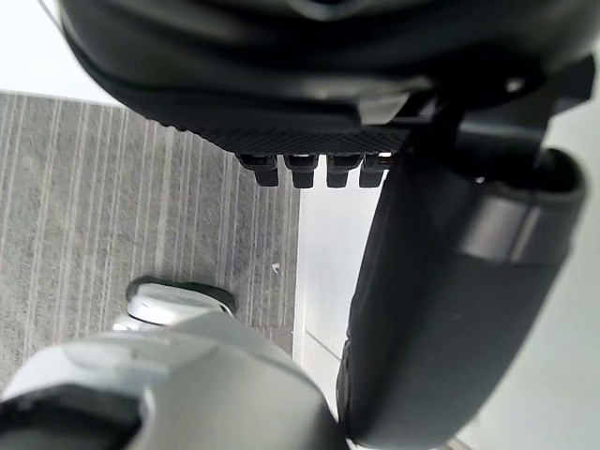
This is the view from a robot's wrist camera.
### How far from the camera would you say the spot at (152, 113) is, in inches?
Its depth is about 2.1 in.

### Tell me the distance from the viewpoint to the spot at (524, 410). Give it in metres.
It's roughly 0.133 m from the lens.

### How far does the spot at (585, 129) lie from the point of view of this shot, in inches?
Looks like 4.8 in.

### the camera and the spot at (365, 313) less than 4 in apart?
yes

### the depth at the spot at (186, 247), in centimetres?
60.8 cm.

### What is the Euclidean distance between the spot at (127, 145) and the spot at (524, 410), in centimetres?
It's about 73.9 cm.

